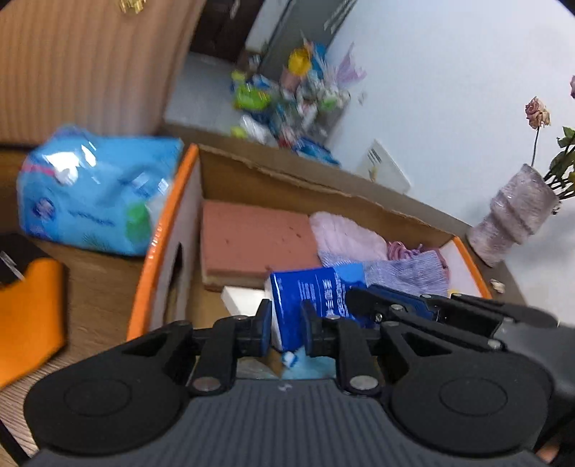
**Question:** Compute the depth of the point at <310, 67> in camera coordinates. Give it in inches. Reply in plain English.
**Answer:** The point at <310, 67> has a depth from the camera of 76.6 in.

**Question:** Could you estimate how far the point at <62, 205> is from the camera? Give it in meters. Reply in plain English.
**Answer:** Relative to the camera, the point at <62, 205> sits at a depth of 0.140 m.

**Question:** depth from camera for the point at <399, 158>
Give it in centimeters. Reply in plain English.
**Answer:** The range from the camera to the point at <399, 158> is 115.3 cm.

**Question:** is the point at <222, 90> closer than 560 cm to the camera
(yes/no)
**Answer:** Yes

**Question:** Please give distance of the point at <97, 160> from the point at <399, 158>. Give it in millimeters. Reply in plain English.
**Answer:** From the point at <97, 160> to the point at <399, 158> it is 1249 mm.

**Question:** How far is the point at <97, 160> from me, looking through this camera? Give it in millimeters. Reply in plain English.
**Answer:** The point at <97, 160> sits 149 mm from the camera.

